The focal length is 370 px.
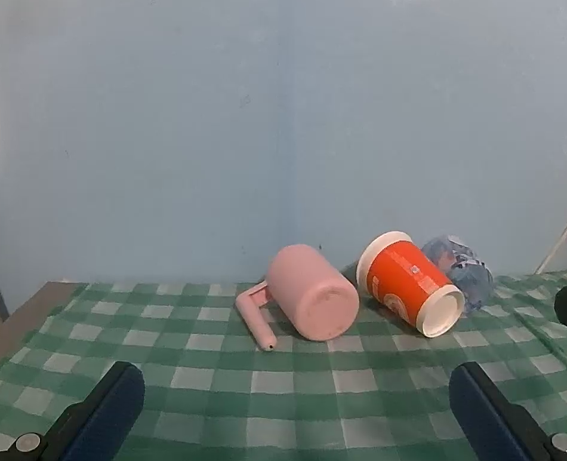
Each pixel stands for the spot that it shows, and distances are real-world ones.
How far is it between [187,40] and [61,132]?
21.4cm

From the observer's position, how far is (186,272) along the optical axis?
1.623ft

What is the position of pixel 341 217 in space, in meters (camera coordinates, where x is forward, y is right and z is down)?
(0.482, 0.076, -0.017)

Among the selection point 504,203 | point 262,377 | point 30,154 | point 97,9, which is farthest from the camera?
point 504,203

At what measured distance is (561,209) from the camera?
0.486m

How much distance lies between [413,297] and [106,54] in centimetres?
48.1

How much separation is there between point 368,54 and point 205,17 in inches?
8.33

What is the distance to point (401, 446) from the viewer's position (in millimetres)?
220

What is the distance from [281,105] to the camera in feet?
1.439

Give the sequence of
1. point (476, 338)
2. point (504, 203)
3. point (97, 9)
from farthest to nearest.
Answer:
point (504, 203) > point (97, 9) > point (476, 338)

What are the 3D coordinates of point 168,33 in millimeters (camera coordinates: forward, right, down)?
(404, -147, -253)

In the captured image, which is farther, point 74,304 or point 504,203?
point 504,203

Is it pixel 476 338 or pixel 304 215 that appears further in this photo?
pixel 304 215

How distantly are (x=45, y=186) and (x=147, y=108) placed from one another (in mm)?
197

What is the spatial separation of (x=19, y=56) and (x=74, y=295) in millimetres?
369

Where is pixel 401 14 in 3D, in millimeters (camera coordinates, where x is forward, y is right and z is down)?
(403, 151, -286)

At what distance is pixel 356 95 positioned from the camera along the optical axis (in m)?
0.437

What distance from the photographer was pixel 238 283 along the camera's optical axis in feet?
1.629

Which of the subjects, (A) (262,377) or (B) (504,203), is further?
(B) (504,203)

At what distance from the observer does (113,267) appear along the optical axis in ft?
1.605

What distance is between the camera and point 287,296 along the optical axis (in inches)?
14.31

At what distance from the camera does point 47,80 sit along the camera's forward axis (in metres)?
0.408

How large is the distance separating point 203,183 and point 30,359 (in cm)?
30.1
